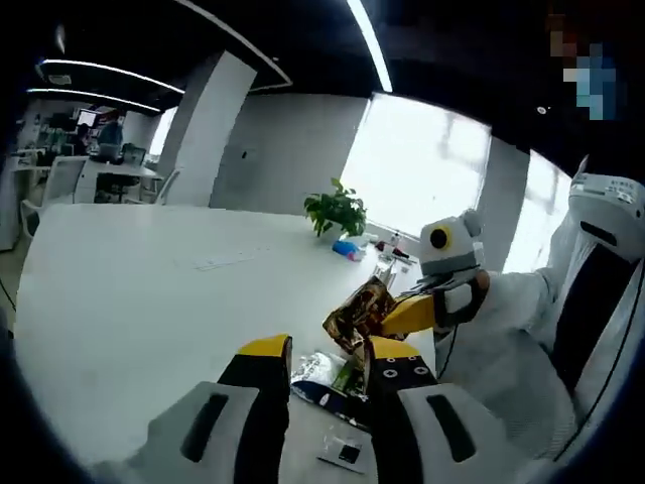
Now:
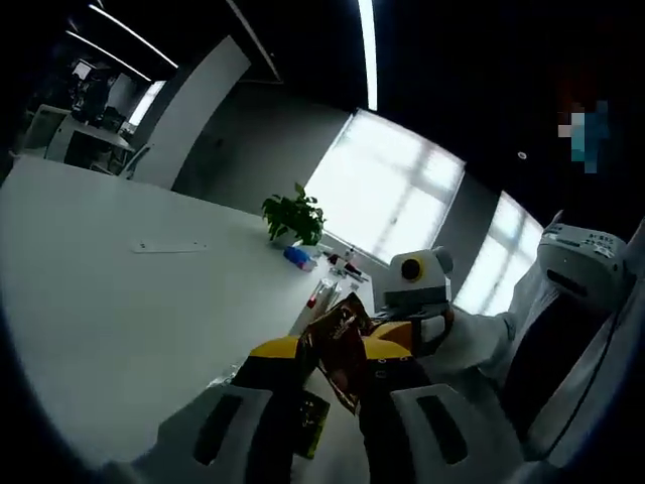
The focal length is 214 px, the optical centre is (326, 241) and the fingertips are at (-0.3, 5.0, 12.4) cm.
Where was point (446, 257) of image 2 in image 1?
[473, 221]
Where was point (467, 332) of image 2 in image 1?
[506, 292]
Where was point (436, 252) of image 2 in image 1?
[463, 218]
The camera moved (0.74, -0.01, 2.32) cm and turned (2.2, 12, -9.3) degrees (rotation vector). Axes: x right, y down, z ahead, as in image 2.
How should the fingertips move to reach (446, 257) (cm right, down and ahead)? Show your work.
Match in image 1: (473, 221)
Lens distortion: too large to triangulate
Estimated depth ~ 24.3 cm
Right of the camera ~ 15.4 cm
Down from the camera ~ 2.0 cm
From the fingertips = (right, down, depth) - fingertips = (15.4, 2.0, 24.3) - (-0.3, 5.0, 12.4) = (15.7, -3.0, 11.9) cm
Would the fingertips close on that exact spot? no
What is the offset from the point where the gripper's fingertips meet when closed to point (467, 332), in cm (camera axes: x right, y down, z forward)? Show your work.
Match in image 1: (506, 292)
Lens distortion: too large to triangulate
Estimated depth ~ 22.9 cm
Right of the camera ~ 19.4 cm
Down from the camera ~ 12.5 cm
From the fingertips = (right, down, depth) - fingertips = (19.4, 12.5, 22.9) - (-0.3, 5.0, 12.4) = (19.7, 7.5, 10.5) cm
Would the fingertips close on that exact spot? no
